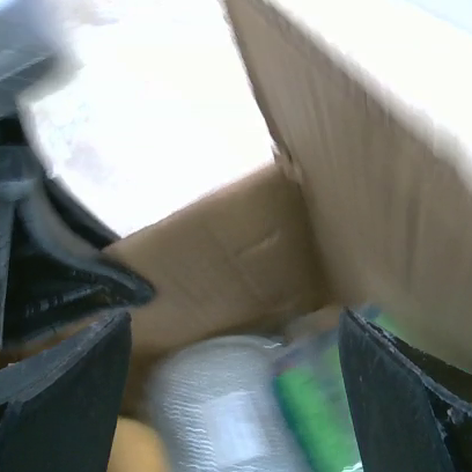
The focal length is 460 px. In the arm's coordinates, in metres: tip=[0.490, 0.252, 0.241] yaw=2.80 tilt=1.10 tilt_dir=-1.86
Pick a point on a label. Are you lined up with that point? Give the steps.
Label: pixel (231, 418)
Going straight down, the gripper lands at: (262, 342)
Error right in the image ≈ -0.018 m
Error up in the image ≈ -0.046 m
Image right, in the arm's axes = (cos(yaw), sin(yaw)) = (cos(2.80), sin(2.80)) = (-0.942, 0.335)
Image up, in the arm's axes = (-sin(yaw), cos(yaw)) = (-0.335, -0.942)
Move = error right × image right + error up × image up = -0.018 × (-0.942, 0.335) + (-0.046) × (-0.335, -0.942) = (0.032, 0.037) m
Target = tip + move = (0.490, 0.252) + (0.032, 0.037) = (0.522, 0.289) m
Distance to move = √(0.032² + 0.037²) = 0.049 m
Lined up (within 0.02 m)? 0.049 ≥ 0.02, so no
